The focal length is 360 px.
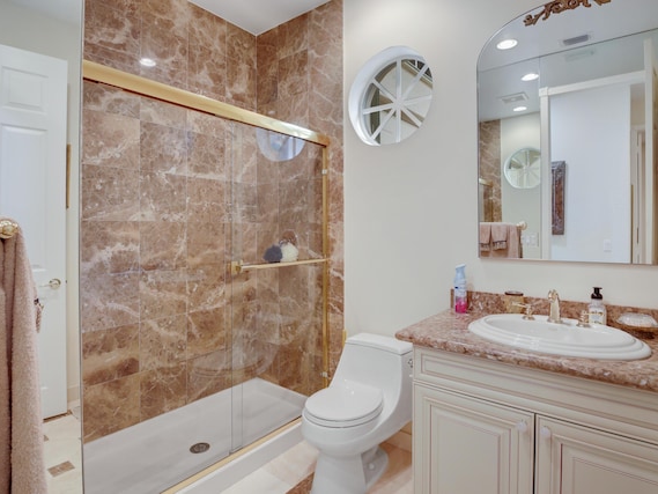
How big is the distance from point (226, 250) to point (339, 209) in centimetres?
80

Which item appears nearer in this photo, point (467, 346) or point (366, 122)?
point (467, 346)

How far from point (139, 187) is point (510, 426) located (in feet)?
7.43

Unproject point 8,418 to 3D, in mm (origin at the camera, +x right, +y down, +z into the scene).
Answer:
(-579, 310, 678)

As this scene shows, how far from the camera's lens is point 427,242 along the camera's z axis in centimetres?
201

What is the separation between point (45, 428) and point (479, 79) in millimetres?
2166

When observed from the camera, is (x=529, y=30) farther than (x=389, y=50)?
No

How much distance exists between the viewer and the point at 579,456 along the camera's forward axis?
1.08 metres

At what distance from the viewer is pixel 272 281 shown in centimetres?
245

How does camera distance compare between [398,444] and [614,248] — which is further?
[398,444]

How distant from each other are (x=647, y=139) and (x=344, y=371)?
1817 millimetres

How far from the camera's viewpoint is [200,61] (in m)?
2.56

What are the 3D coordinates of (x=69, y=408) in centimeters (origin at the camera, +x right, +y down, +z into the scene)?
(-71, 45, 103)

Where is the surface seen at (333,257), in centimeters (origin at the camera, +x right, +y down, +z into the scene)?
(4, 7, 248)

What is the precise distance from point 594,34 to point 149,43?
96.3 inches

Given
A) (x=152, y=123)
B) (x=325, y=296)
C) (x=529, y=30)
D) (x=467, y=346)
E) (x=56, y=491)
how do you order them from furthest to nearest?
(x=325, y=296) → (x=152, y=123) → (x=529, y=30) → (x=467, y=346) → (x=56, y=491)

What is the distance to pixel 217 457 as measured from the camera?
6.52 feet

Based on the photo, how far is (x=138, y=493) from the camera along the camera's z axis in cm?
178

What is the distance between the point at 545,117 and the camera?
1642 mm

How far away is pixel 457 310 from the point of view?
178 cm

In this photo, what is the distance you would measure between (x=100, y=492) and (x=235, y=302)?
43.5 inches

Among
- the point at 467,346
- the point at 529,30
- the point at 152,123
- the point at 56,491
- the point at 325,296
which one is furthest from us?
the point at 325,296

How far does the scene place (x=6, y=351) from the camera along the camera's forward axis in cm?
67
